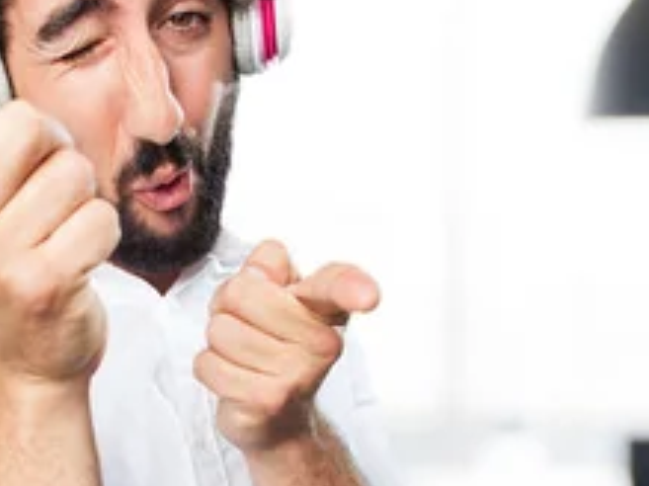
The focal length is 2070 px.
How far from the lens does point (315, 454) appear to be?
126 centimetres

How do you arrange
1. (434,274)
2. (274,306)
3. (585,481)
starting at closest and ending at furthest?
(274,306) < (585,481) < (434,274)

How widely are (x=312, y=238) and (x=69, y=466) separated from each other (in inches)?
356

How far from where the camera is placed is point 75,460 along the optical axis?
3.48 ft

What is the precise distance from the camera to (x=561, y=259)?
10.8 meters

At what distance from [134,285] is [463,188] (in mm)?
8394

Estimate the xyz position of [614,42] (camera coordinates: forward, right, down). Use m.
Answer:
(4.61, 0.65, -0.45)

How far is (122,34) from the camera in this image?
129 centimetres

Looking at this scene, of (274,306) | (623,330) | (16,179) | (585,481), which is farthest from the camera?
(623,330)

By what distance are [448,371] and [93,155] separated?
871 centimetres

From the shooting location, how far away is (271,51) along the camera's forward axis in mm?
1474

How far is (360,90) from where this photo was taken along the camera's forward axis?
1010 centimetres

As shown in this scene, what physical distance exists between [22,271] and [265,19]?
1.69 ft

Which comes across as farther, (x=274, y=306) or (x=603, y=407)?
(x=603, y=407)

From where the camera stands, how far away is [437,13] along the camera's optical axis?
30.9ft

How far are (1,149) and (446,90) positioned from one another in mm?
8725

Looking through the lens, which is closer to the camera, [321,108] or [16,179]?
[16,179]

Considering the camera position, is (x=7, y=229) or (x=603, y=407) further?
(x=603, y=407)

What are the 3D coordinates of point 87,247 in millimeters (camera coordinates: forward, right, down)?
(984, -111, 2)

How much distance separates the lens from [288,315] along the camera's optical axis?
3.85 feet

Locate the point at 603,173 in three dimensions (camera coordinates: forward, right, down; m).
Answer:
(10.74, 1.46, -0.36)

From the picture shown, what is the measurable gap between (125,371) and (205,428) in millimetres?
67

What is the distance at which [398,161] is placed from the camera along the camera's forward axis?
33.6 feet
